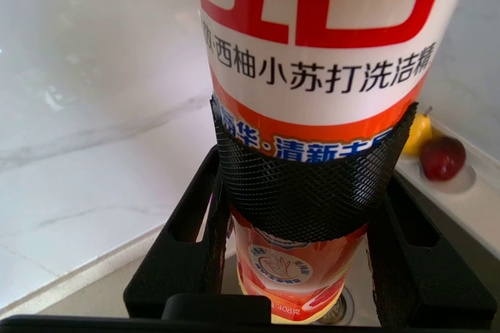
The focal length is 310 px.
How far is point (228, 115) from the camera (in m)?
0.076
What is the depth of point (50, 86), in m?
0.343
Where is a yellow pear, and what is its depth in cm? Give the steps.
Location: (421, 133)
Edge pixels: (413, 155), (430, 107)
Size in pixels = sqrt((430 - 413)**2 + (155 - 107)**2) = 51 px
Actual size ~ 10.5 cm
Depth = focal length * actual size / size in pixels = 310 * 10.5 / 51 = 63.8 cm
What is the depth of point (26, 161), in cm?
38.4
